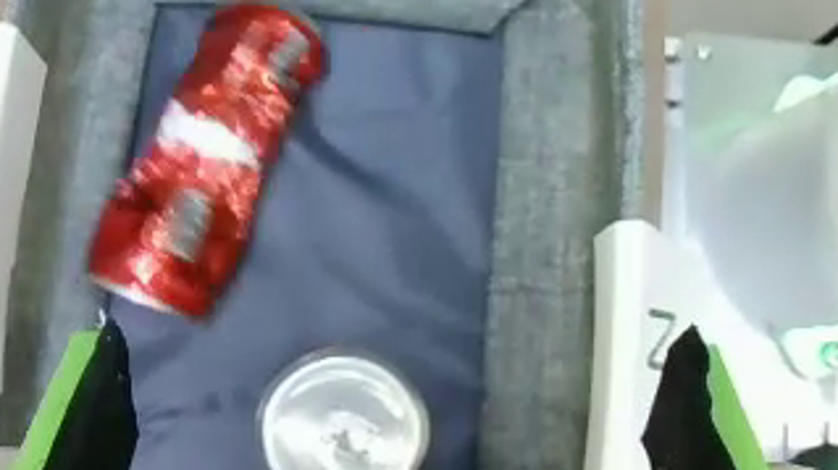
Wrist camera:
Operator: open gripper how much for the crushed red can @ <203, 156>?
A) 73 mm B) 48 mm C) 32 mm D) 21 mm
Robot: B) 48 mm
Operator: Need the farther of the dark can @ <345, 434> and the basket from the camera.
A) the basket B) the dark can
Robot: A) the basket
